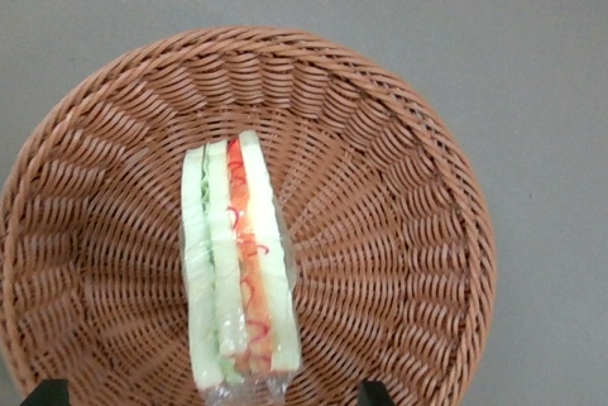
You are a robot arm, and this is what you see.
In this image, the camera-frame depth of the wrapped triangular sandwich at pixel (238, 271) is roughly 23 cm.
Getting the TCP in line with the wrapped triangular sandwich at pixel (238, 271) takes 1 cm right and 2 cm up.
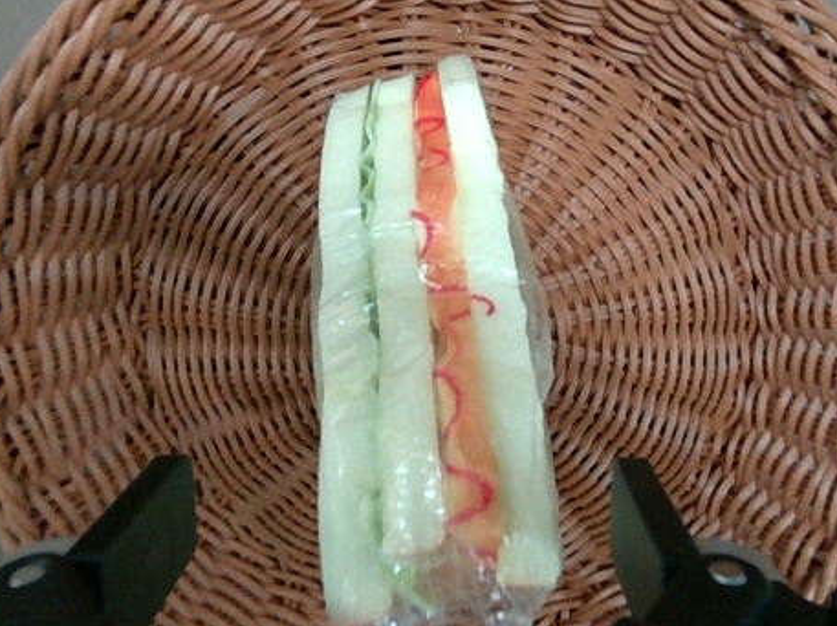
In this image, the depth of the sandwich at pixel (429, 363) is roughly 15 cm.
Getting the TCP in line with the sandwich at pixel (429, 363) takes 1 cm right and 3 cm up.
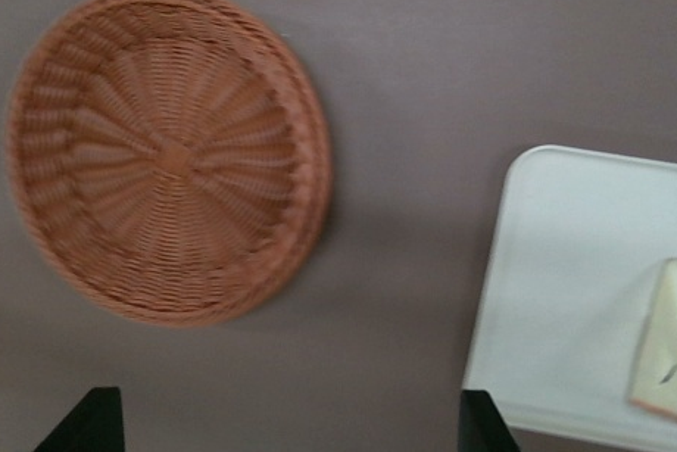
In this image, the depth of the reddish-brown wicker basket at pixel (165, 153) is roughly 53 cm.
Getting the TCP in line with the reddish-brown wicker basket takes 15 cm left and 4 cm up.
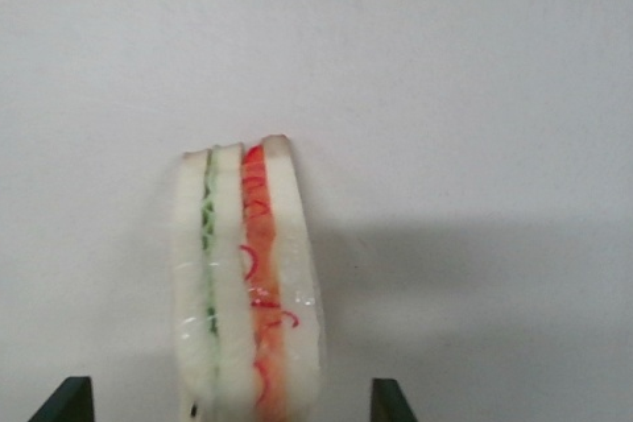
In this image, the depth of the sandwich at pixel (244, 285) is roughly 17 cm.
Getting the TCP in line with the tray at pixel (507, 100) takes 11 cm right and 10 cm up.
